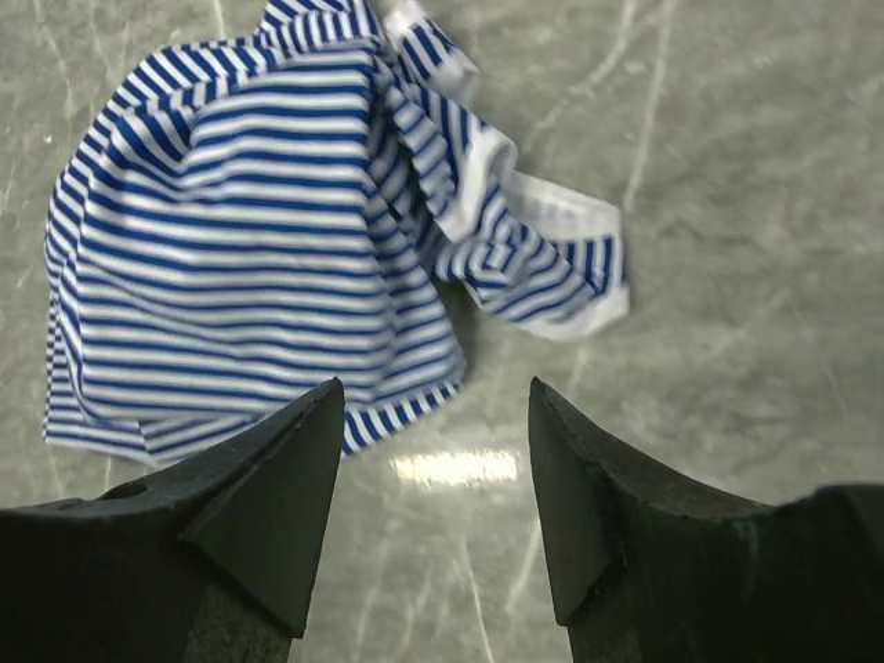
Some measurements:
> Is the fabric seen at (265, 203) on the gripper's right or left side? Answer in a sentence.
The fabric seen at (265, 203) is positioned to the gripper's left.
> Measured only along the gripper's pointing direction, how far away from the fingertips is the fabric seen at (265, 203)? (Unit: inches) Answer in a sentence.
Depth-wise, along the approach, the fabric seen at (265, 203) lies in front of the fingers by 4.0 inches.
